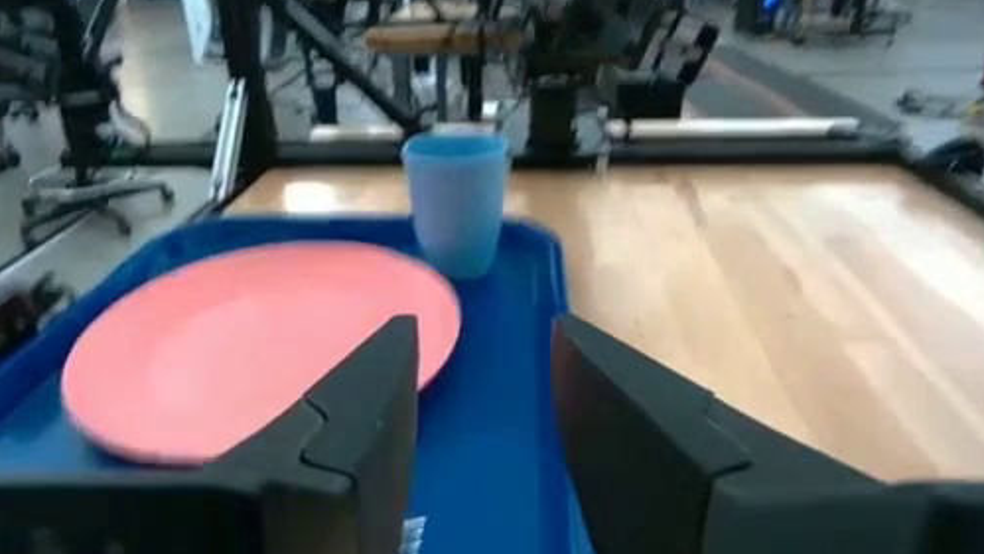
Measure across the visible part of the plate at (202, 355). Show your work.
True span ~ 23.3 cm
Edges: (65, 408), (444, 278)
Span in pixels = sqrt((444 - 65)**2 + (408 - 278)**2) = 401 px
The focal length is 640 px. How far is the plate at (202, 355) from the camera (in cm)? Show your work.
Depth = focal length * true span / span in pixels = 640 * 23.3 / 401 = 37.2 cm
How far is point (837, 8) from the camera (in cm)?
467.2
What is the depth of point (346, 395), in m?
0.08
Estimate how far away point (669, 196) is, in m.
0.63
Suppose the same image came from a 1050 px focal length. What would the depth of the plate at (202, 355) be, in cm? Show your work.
Depth = focal length * true span / span in pixels = 1050 * 23.3 / 401 = 61.0 cm
